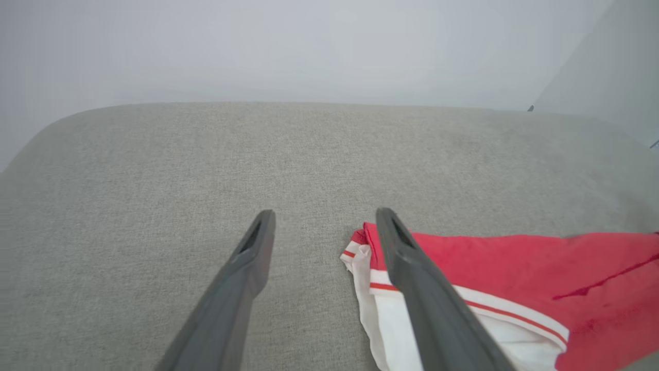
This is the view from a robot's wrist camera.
**Question:** Please tell me the depth of the garment at (515, 268) as seen from the camera.
**Answer:** Estimated at 0.226 metres.

**Question:** Find the distance between the garment at (515, 268) and the surface at (362, 60).
**Answer:** Around 0.441 metres.

**Question:** Depth order question: does the surface at (362, 60) come after the surface at (95, 212) going away from the camera?
**Answer:** yes

